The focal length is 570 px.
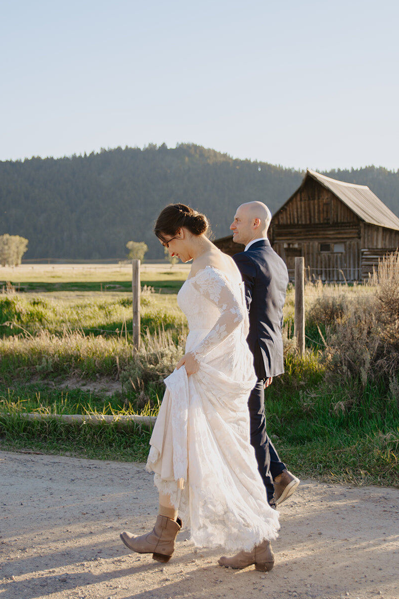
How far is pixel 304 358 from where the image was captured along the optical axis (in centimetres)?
787

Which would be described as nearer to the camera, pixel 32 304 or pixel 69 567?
pixel 69 567

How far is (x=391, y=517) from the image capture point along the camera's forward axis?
4.14 metres

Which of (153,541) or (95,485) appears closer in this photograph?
(153,541)

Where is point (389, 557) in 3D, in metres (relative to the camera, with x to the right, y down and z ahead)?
(1.17, 1.58, 3.51)

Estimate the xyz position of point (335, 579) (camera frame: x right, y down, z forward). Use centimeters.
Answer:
(76, 158, 323)

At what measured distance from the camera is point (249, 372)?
355 centimetres

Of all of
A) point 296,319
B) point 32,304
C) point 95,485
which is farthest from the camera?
point 32,304

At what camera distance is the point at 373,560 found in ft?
11.4

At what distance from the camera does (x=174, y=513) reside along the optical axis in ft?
11.4

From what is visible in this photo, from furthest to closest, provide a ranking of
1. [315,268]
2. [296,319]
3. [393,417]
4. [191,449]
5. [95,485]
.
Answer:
1. [315,268]
2. [296,319]
3. [393,417]
4. [95,485]
5. [191,449]

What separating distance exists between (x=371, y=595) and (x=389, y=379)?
4262mm

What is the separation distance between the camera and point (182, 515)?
341cm

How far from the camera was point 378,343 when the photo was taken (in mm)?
7245

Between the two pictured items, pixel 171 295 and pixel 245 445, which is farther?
pixel 171 295

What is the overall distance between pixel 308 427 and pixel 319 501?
1.86 m

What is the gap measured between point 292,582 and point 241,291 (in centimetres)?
167

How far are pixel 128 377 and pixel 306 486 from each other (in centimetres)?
385

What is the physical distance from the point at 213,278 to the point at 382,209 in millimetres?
38468

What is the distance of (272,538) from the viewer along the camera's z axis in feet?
11.6

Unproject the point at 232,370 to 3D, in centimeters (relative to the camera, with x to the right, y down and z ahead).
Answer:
(19, 42, 338)

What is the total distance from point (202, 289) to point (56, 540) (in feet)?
6.58

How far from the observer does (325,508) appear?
436cm
